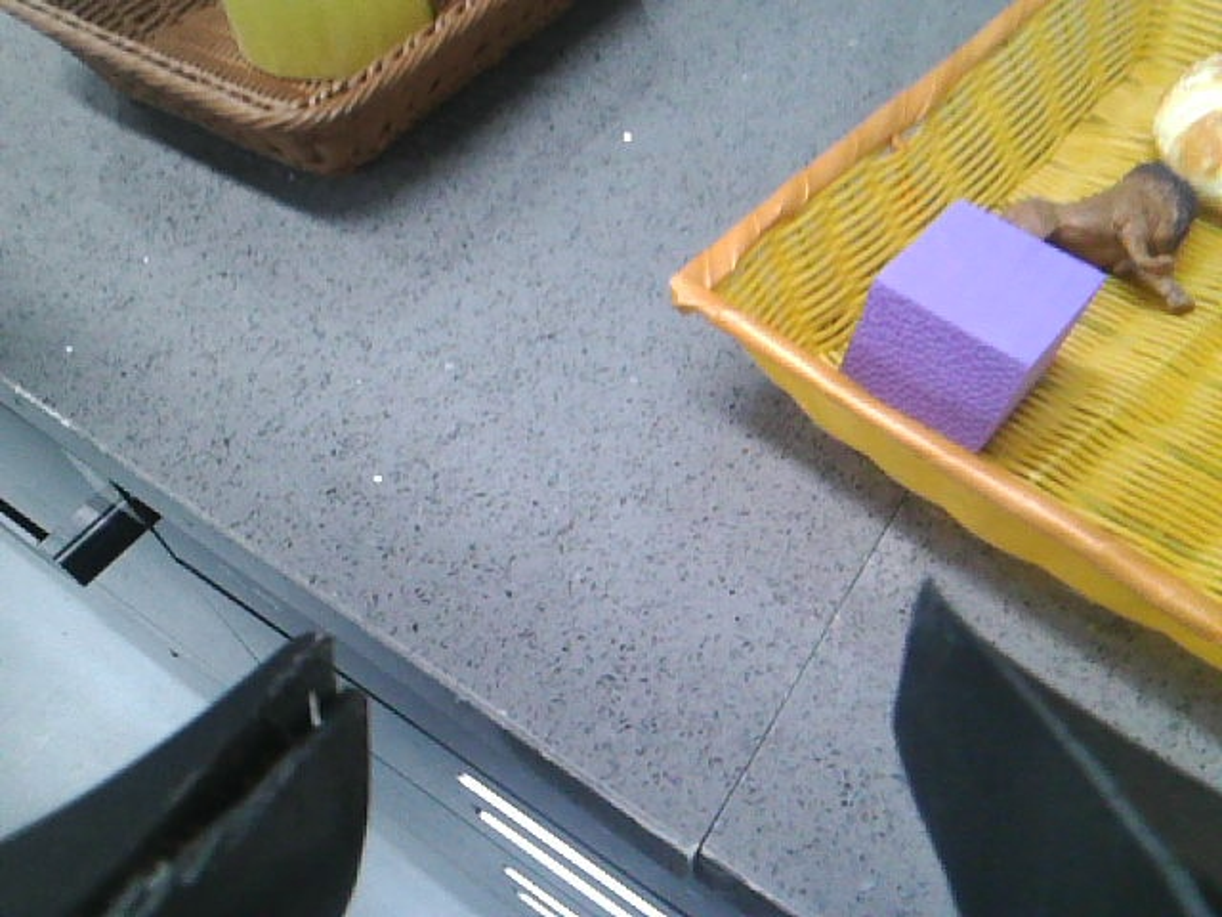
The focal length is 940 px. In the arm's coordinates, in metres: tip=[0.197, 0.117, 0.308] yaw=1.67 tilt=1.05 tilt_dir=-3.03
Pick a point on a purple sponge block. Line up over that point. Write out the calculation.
Purple sponge block: at (969, 316)
Going straight down, the gripper lands: below the picture
Gap right in the picture ≈ 0.116 m
Gap up in the picture ≈ 0.181 m
Picture right, in the arm's axes = (cos(yaw), sin(yaw)) = (cos(1.67), sin(1.67)) = (-0.099, 0.995)
Picture up, in the arm's axes = (-sin(yaw), cos(yaw)) = (-0.995, -0.099)
Move = gap right × picture right + gap up × picture up = 0.116 × (-0.099, 0.995) + 0.181 × (-0.995, -0.099) = (-0.192, 0.098) m
Target = tip + move = (0.197, 0.117) + (-0.192, 0.098) = (0.005, 0.215) m
Distance to move = √((-0.192)² + 0.098²) = 0.216 m
Lined up already (within 0.02 m)? 0.216 ≥ 0.02, so no
